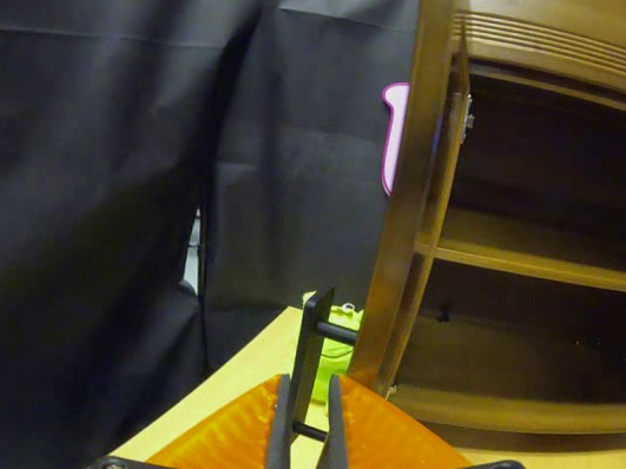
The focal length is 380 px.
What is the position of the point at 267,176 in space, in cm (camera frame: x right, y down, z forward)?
(-9.4, -13.4, 75.4)

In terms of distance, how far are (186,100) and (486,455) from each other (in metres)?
0.823

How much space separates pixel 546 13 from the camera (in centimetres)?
27.6

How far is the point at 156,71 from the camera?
1.559ft

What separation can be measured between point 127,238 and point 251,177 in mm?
283

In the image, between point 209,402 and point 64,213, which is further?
point 209,402

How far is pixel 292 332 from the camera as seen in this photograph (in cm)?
79.9

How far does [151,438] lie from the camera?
43.1cm

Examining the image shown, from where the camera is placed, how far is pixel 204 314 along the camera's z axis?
2.709ft

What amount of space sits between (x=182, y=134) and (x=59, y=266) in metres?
0.304

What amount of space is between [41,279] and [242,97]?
0.518 metres

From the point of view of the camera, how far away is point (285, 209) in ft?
2.679

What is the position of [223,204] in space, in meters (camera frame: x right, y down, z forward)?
(-0.178, -0.066, 0.732)

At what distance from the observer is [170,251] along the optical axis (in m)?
0.698

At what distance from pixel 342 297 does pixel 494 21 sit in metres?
0.699

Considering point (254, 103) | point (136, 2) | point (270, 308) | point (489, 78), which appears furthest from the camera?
point (270, 308)

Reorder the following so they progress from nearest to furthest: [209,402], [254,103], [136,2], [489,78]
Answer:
[489,78] → [136,2] → [209,402] → [254,103]

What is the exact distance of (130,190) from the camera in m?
0.523

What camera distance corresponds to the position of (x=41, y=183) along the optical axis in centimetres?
39.9

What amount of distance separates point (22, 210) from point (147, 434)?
39.1 centimetres

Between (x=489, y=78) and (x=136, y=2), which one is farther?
(x=136, y=2)

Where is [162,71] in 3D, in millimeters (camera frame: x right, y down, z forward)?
(-228, -273, 483)

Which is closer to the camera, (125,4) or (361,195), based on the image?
(125,4)
